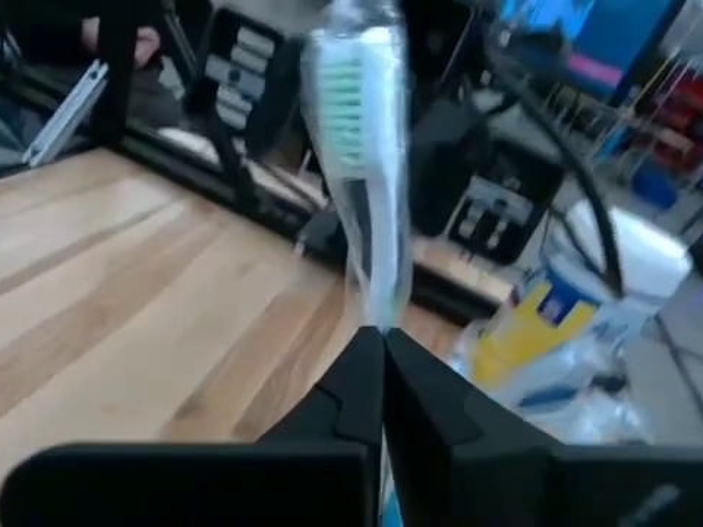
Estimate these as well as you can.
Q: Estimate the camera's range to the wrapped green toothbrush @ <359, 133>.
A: About 11.5 cm from the camera.
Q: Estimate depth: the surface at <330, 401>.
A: Estimated at 7.0 cm.
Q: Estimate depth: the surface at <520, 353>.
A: 44.7 cm or so.
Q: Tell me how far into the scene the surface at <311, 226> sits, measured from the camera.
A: Roughly 60.9 cm from the viewpoint.
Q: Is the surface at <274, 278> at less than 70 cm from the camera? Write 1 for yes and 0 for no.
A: 1
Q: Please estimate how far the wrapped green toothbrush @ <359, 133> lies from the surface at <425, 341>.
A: Just about 44.8 cm.
